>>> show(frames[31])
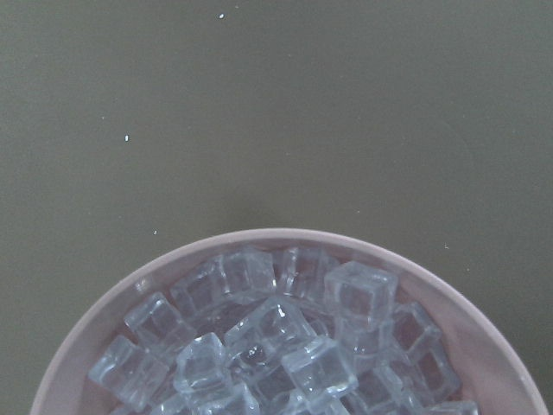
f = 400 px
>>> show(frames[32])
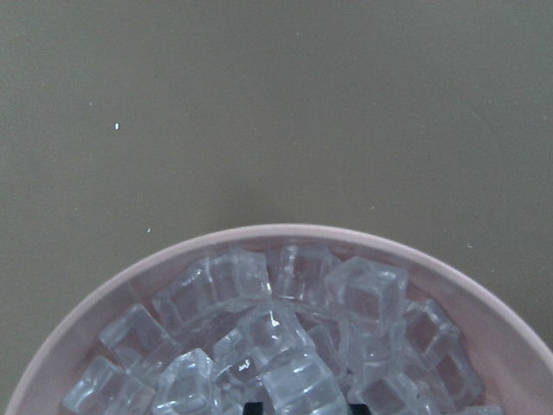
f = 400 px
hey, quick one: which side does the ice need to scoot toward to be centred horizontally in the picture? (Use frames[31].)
Right
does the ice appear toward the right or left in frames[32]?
Left
